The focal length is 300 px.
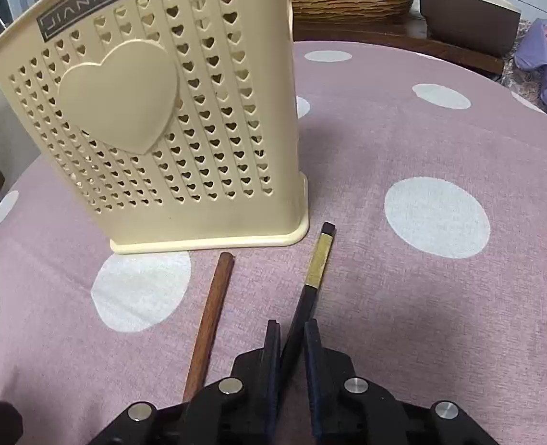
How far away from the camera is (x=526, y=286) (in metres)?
0.117

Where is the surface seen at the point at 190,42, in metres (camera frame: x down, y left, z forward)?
(-0.060, 0.028, 0.082)

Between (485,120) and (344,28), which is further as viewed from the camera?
(344,28)

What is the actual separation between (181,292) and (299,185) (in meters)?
0.083

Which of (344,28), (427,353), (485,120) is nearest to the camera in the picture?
(427,353)

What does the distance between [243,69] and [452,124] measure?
8.96 inches

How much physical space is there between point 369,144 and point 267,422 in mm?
205

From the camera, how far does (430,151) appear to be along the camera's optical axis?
0.203m

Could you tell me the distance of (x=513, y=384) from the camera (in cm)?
8.6

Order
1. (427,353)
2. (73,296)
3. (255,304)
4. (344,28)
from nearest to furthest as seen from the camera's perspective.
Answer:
(427,353), (255,304), (73,296), (344,28)

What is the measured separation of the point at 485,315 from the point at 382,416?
3.72 inches

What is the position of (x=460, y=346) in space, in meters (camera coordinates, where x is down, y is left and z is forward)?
(0.055, -0.085, 0.106)

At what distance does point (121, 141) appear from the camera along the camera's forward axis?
11.3 centimetres

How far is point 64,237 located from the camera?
0.662 ft

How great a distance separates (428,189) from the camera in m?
0.175

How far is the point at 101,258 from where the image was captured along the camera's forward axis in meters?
0.178

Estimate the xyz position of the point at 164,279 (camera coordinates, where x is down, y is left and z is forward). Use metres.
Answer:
(0.031, 0.062, 0.157)

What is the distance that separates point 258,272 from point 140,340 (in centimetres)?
7.3

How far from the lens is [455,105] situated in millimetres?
256

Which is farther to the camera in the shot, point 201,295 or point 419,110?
point 419,110

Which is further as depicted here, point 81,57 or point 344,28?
point 344,28

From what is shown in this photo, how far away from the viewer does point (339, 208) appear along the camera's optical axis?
0.173 meters

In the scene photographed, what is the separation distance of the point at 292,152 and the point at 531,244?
0.160m
